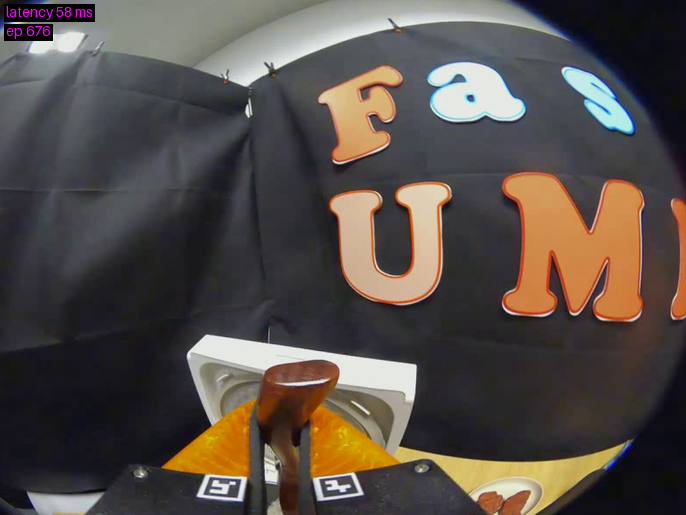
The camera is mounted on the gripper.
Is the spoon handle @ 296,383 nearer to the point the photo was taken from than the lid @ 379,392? Yes
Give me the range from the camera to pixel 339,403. 8.4 inches
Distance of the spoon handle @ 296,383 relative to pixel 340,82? 37.0 inches
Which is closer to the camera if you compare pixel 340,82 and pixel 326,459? Pixel 326,459
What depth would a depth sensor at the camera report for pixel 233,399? 9.9 inches
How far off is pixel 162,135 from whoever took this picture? 24.9 inches
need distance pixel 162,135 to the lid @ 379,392 35.2 inches
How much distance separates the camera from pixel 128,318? 20.1 inches
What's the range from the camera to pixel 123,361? 18.8 inches
